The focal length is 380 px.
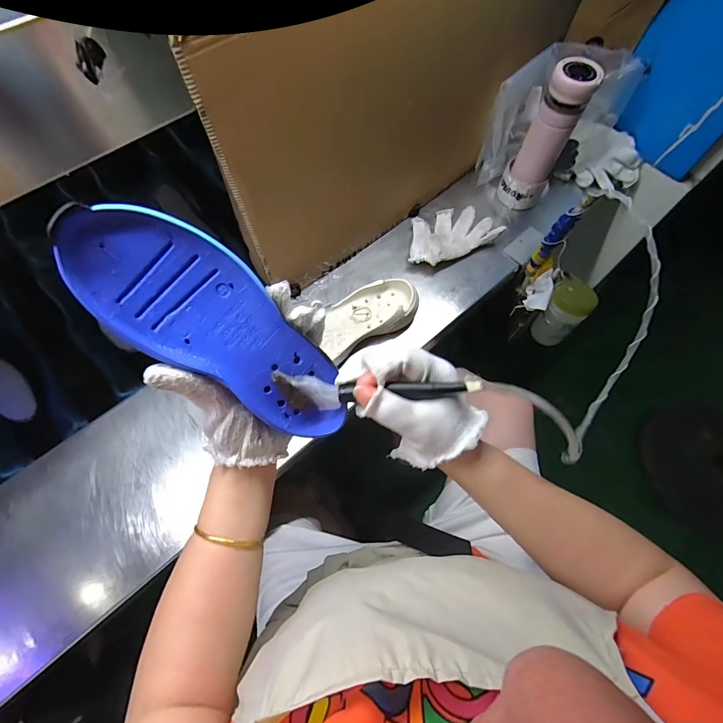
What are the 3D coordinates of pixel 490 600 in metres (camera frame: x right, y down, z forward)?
(0.085, 0.157, 0.250)

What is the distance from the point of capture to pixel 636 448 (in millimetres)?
1333

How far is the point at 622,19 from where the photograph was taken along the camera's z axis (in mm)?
633

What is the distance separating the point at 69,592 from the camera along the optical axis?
1.596 feet

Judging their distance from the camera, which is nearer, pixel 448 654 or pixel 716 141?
pixel 448 654

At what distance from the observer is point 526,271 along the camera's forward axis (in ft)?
2.289

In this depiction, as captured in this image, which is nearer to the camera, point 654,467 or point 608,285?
point 608,285

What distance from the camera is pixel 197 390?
279 millimetres

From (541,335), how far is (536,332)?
0.47 inches

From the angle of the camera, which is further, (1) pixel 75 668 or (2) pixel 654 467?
(2) pixel 654 467

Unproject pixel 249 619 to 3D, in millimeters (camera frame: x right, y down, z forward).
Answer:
(-93, 212, 313)

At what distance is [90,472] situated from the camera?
535 mm

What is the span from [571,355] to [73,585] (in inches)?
50.32

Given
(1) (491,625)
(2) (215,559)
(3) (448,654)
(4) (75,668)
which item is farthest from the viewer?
(4) (75,668)

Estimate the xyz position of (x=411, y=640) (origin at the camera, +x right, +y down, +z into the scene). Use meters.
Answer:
(0.027, 0.150, 0.205)

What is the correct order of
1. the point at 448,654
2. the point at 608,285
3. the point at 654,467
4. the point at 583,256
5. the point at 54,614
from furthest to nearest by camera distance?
the point at 654,467 → the point at 583,256 → the point at 608,285 → the point at 54,614 → the point at 448,654

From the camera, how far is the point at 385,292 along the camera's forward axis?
2.085ft

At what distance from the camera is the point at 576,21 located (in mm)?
650

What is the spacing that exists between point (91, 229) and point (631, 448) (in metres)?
1.620

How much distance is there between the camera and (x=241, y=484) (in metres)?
0.324

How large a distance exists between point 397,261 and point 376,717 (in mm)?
616

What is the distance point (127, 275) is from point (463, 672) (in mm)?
304

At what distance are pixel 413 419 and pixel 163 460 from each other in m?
0.428
